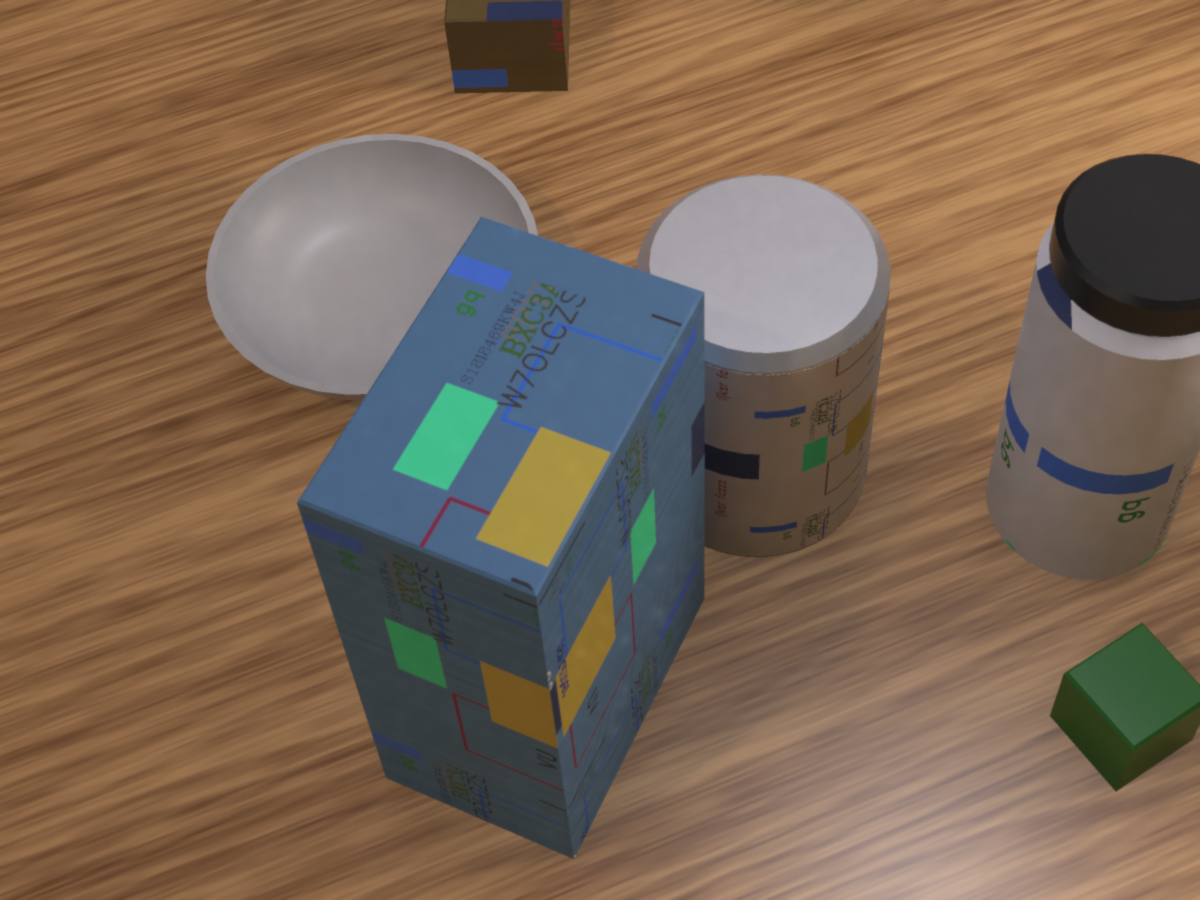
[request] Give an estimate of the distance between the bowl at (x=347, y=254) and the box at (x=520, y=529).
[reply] 27.8 cm
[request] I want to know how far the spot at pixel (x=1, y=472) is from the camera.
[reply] 67.3 cm
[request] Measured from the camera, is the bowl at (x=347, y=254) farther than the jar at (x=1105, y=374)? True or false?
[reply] true
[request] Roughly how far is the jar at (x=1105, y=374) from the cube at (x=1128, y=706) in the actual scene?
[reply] 10.3 cm
